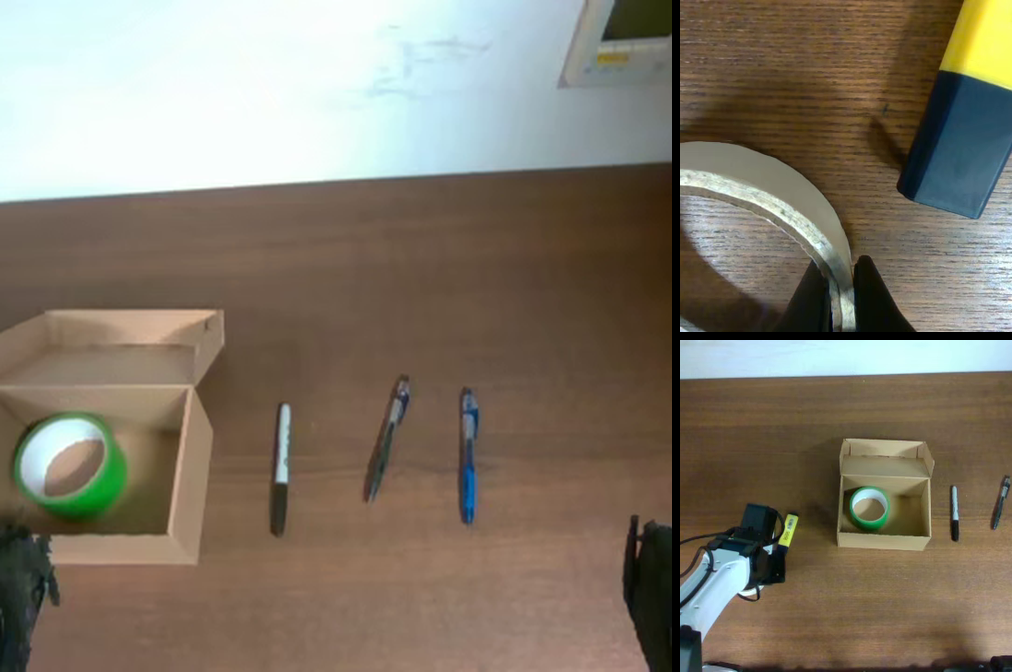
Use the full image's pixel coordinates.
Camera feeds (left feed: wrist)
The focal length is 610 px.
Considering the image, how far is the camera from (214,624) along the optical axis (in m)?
0.527

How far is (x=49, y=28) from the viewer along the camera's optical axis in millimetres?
622

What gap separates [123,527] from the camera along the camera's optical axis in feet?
1.883

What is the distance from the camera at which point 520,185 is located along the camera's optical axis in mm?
819

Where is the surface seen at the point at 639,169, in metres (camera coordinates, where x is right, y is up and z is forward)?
(0.422, 0.232, 0.836)

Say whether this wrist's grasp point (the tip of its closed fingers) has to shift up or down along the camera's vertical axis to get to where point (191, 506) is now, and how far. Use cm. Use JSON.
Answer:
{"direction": "down", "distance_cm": 11.8}

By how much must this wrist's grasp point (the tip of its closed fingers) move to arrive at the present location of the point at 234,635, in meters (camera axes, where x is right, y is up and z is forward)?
(-0.088, -0.224, 0.427)

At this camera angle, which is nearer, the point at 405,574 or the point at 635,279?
the point at 405,574

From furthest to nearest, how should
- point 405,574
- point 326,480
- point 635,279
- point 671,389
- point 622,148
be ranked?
point 622,148 → point 635,279 → point 671,389 → point 326,480 → point 405,574

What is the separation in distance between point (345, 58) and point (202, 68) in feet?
0.528

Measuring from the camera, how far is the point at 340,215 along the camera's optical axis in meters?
0.791

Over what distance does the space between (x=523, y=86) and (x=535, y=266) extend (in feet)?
0.707

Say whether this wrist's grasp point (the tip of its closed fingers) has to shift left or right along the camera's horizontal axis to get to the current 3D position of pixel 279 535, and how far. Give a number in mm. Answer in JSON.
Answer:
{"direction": "left", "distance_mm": 53}

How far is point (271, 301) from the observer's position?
71.7cm

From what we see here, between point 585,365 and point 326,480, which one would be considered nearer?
point 326,480

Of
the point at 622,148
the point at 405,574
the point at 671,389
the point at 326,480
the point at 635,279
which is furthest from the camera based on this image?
the point at 622,148

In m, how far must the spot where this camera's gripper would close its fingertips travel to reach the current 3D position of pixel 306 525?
0.500

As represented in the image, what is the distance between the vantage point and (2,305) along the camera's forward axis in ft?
2.356

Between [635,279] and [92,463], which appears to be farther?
[635,279]

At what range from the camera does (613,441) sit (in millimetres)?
615

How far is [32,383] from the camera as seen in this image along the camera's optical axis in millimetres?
560

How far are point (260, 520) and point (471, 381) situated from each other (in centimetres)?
26.4

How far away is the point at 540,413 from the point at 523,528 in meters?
0.126

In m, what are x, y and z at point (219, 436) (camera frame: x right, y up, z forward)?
(-0.120, -0.103, 0.624)

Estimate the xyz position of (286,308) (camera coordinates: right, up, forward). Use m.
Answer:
(-0.058, 0.032, 0.710)

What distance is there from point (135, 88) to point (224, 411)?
382 mm

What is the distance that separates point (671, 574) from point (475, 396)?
573mm
